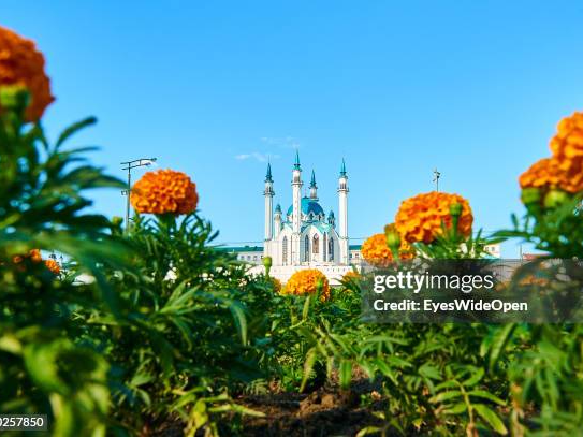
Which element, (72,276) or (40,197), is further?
(72,276)

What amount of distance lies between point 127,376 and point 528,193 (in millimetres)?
1810

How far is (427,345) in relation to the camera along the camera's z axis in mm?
1992

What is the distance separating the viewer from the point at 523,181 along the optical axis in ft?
5.41

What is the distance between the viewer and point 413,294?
215cm

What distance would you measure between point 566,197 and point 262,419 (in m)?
2.48

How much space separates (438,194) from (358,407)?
2.21m

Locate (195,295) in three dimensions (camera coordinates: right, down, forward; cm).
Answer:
(-40, 33, 203)

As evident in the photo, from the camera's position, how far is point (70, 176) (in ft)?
4.45

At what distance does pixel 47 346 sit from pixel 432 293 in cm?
156

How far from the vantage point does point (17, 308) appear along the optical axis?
4.99 ft

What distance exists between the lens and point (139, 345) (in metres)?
2.14

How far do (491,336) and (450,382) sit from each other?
0.36 metres

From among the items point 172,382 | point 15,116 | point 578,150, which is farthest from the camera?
point 172,382

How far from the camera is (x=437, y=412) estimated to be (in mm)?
2038

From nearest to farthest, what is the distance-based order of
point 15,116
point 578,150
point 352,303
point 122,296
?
point 15,116, point 578,150, point 122,296, point 352,303

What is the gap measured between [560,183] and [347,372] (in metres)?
1.05

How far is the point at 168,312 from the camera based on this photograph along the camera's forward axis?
1989mm

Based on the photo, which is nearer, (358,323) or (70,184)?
(70,184)

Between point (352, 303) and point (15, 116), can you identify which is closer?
point (15, 116)

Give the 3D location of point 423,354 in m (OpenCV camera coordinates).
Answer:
(0.58, 0.60, 2.08)

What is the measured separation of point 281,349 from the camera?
3698 mm

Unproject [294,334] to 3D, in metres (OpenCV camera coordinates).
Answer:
(0.03, 0.95, 3.92)
